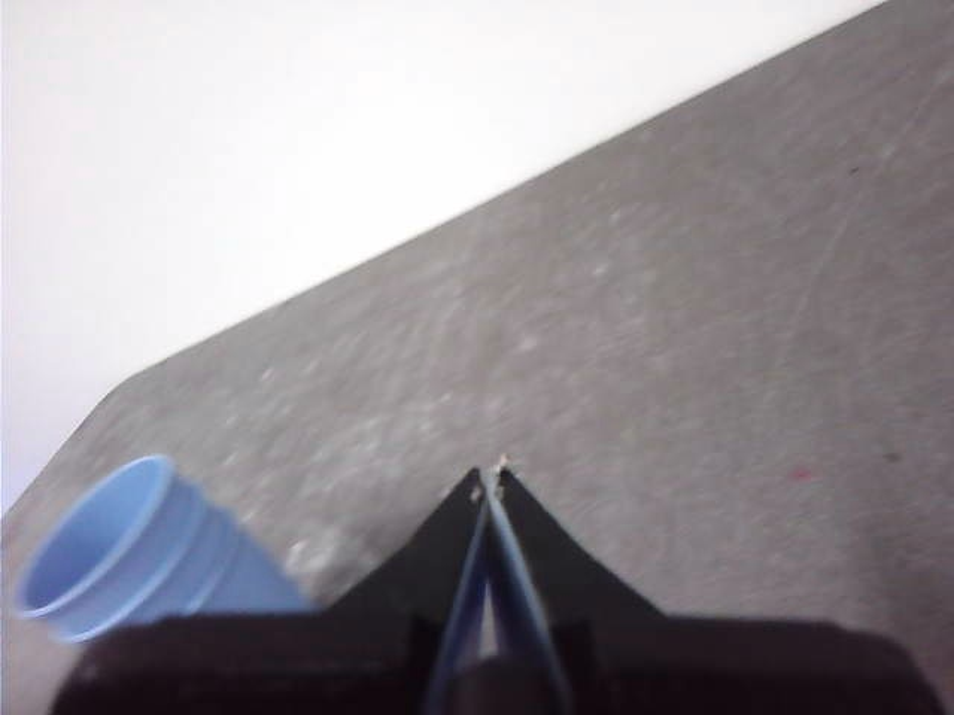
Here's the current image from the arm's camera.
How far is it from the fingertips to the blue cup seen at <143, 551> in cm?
20.3 centimeters

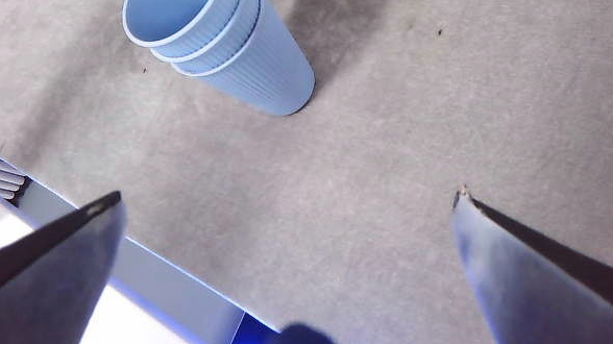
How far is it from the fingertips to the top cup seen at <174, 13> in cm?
22.6 centimeters

